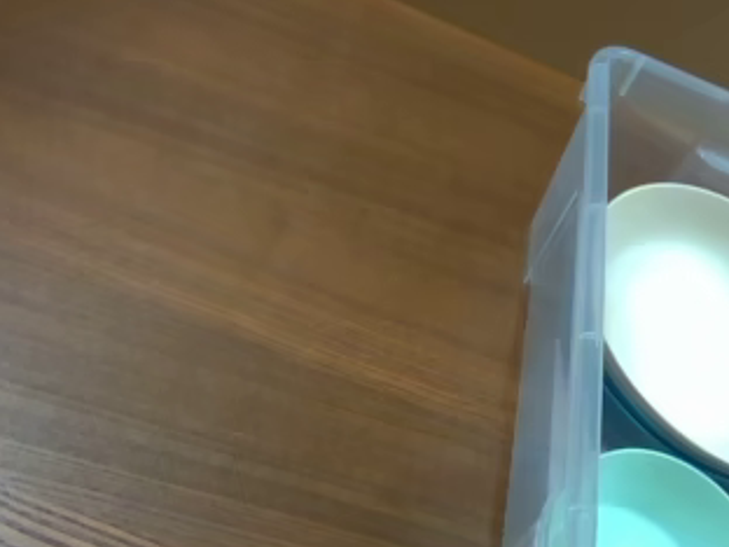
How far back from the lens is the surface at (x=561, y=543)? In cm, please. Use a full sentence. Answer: The range from the camera to the surface at (x=561, y=543) is 27.0 cm.
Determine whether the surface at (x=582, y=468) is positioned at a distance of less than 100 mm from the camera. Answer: No
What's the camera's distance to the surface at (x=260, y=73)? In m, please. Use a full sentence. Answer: Measured from the camera, the surface at (x=260, y=73) is 0.569 m away.
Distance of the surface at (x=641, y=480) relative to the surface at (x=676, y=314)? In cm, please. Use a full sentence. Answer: Going straight from the surface at (x=676, y=314) to the surface at (x=641, y=480) covers 15.3 cm.
